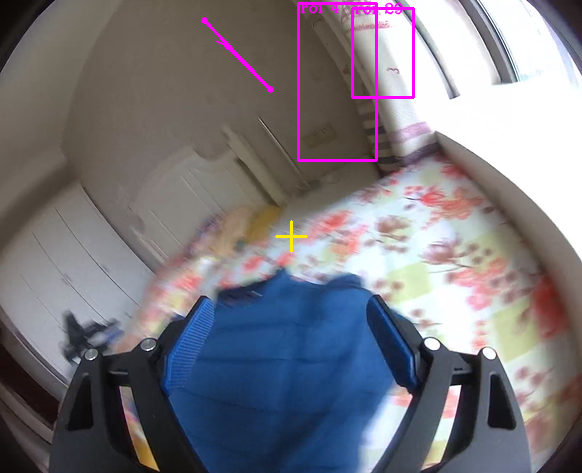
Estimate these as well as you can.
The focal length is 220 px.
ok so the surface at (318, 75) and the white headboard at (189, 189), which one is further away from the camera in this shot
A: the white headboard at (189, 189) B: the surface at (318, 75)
A
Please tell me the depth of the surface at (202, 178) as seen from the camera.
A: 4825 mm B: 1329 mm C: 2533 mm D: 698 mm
B
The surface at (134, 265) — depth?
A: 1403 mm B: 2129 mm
B
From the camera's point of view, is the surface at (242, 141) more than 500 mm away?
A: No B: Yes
B
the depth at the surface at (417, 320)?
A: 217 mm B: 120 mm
A
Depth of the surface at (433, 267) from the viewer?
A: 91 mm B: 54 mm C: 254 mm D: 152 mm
C
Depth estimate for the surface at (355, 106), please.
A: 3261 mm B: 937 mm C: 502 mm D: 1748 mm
B
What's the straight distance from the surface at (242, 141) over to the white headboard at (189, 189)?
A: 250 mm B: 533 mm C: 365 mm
B
